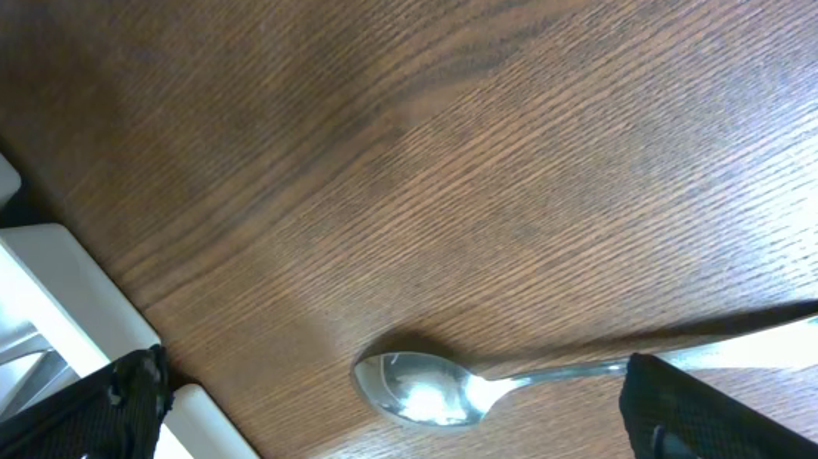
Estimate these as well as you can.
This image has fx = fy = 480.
**Answer false or true: in the wrist camera view, the gripper is to the left of the thin metal utensil handle at pixel (815,340).
Options: true | false**
true

**If a caption for this image read 'the spoon at pixel (415,385) is on the right, the thin metal utensil handle at pixel (815,340) is on the left', would the caption contain an error?
Options: yes | no**
yes

